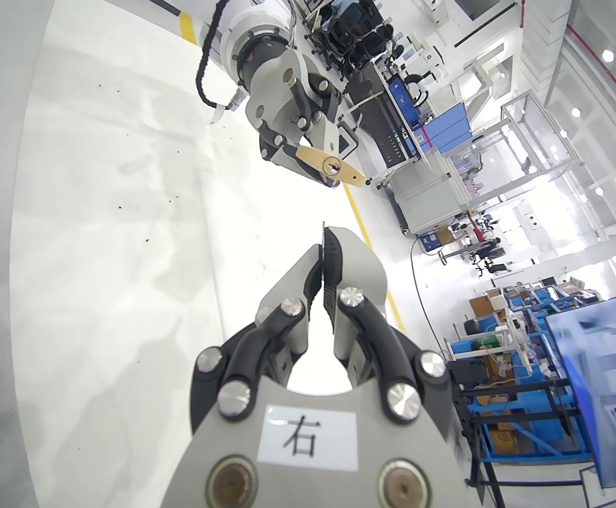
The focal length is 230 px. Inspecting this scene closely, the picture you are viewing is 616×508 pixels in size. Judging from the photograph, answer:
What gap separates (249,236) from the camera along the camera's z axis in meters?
0.351

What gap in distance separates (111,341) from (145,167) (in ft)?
0.681

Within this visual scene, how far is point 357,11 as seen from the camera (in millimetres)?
3215

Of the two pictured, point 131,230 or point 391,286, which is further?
point 391,286

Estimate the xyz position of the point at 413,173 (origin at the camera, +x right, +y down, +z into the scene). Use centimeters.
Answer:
(132.9, -89.4, 303.2)

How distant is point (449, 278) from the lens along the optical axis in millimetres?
3901

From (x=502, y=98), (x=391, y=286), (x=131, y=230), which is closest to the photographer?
(x=131, y=230)

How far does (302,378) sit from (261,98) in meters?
0.344

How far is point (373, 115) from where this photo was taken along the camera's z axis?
291.0 cm

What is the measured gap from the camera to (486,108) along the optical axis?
5.743 meters

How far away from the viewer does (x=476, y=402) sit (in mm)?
2143

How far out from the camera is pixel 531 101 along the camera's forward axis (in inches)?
88.79

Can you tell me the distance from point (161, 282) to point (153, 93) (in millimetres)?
296

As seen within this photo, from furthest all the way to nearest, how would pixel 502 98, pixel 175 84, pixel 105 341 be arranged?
pixel 502 98, pixel 175 84, pixel 105 341

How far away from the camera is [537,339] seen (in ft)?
9.464

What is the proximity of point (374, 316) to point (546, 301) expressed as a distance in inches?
231.81

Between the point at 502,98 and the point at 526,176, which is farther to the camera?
the point at 502,98

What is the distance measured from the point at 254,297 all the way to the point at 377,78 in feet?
12.389

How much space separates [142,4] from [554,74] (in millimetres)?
7025

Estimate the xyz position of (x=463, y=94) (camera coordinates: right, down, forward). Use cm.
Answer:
(388.9, -380.0, 575.7)

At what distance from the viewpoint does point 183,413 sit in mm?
210

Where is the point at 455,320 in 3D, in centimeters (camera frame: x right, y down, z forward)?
(207.6, 116.9, 329.6)

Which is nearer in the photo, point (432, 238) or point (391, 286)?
point (391, 286)
